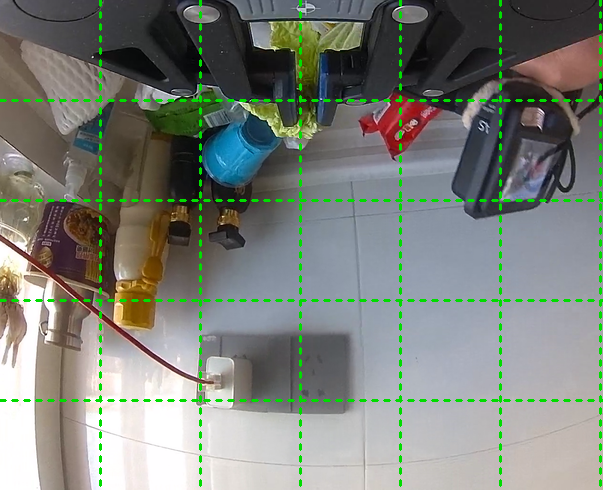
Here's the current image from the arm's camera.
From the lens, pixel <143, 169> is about 40.7 cm away.
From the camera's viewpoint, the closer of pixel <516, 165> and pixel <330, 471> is pixel <516, 165>.
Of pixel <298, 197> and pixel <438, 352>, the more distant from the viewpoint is pixel <298, 197>.
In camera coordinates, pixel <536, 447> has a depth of 30.0 cm.
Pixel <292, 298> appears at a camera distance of 42.5 cm.
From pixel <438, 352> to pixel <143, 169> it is 41.5 cm.
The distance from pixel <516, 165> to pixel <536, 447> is 34.6 cm.
